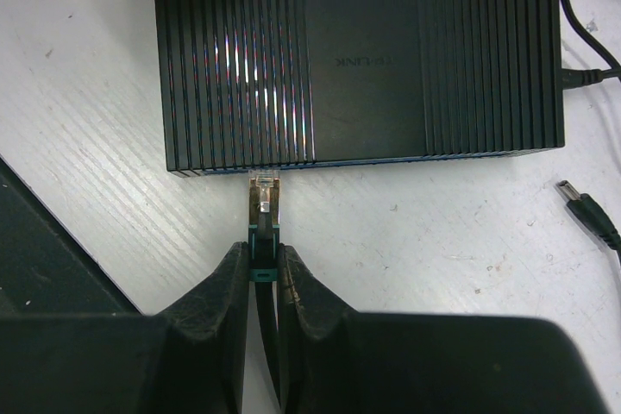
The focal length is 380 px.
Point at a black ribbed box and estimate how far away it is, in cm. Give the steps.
Location: (310, 82)
Edge pixels: (161, 88), (559, 72)
Size in pixels = √((559 - 161)² + (88 - 72)²) = 398 px
True size ≈ 14.0 cm
Distance from the camera = focal length × true size / size in pixels = 380 × 14.0 / 398 = 13.4 cm
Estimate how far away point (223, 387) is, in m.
0.06
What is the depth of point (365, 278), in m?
0.16
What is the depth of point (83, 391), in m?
0.03
